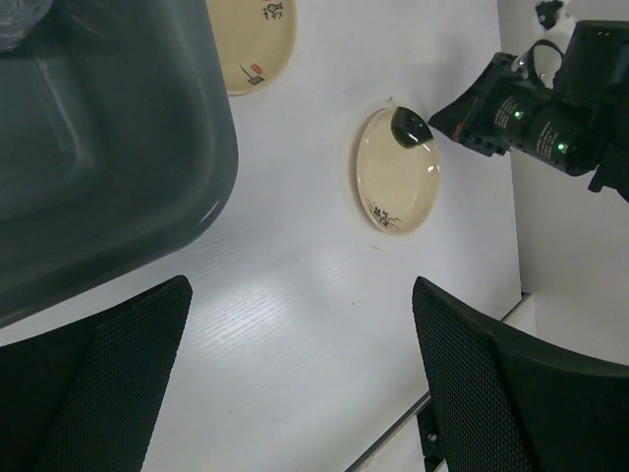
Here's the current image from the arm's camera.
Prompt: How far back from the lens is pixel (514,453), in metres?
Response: 0.07 metres

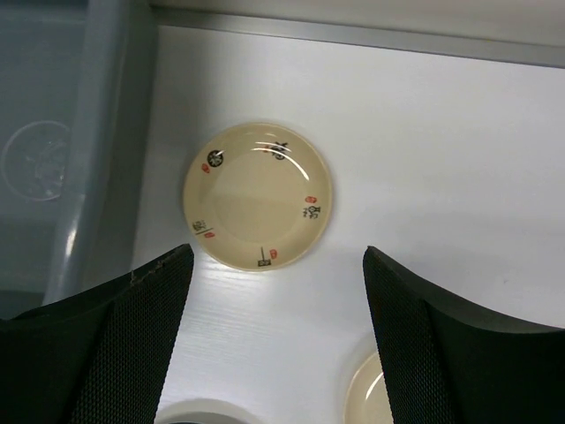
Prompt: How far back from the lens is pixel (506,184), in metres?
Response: 0.36 metres

